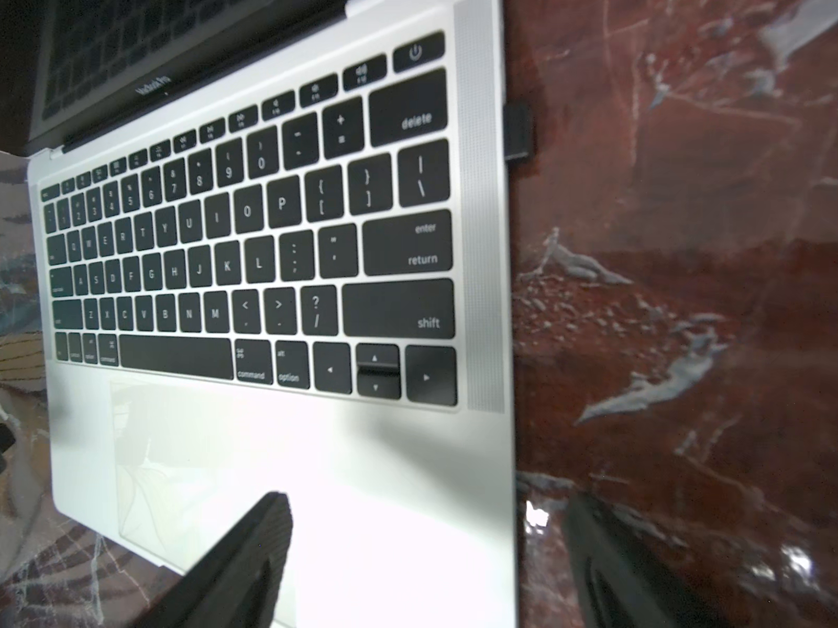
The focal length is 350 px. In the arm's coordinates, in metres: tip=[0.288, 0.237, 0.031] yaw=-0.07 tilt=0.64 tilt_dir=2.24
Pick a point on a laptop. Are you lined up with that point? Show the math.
Laptop: at (394, 451)
Spot straight below the gripper: (446, 488)
Offset right in the image ~ -0.019 m
Offset up in the image ~ 0.008 m
Image right, in the arm's axes = (cos(yaw), sin(yaw)) = (cos(-0.07), sin(-0.07)) = (0.998, -0.070)
Image up, in the arm's axes = (-sin(yaw), cos(yaw)) = (0.070, 0.998)
Move = offset right * image right + offset up * image up = -0.019 * (0.998, -0.070) + 0.008 * (0.070, 0.998) = (-0.018, 0.009) m
Target = tip + move = (0.288, 0.237) + (-0.018, 0.009) = (0.270, 0.246) m
Distance to move = sqrt((-0.018)**2 + 0.009**2) = 0.02012 m
Lined up (within 0.02 m)? 0.02012 >= 0.02, so no
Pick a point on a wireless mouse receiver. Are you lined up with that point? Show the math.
Wireless mouse receiver: at (518, 133)
Spot straight below the gripper: (446, 488)
Offset right in the image ~ 0.020 m
Offset up in the image ~ 0.094 m
Image right, in the arm's axes = (cos(yaw), sin(yaw)) = (cos(-0.07), sin(-0.07)) = (0.998, -0.070)
Image up, in the arm's axes = (-sin(yaw), cos(yaw)) = (0.070, 0.998)
Move = offset right * image right + offset up * image up = 0.020 * (0.998, -0.070) + 0.094 * (0.070, 0.998) = (0.027, 0.092) m
Target = tip + move = (0.288, 0.237) + (0.027, 0.092) = (0.315, 0.329) m
Distance to move = sqrt(0.027**2 + 0.092**2) = 0.096 m
Lined up (within 0.02 m)? 0.096 >= 0.02, so no
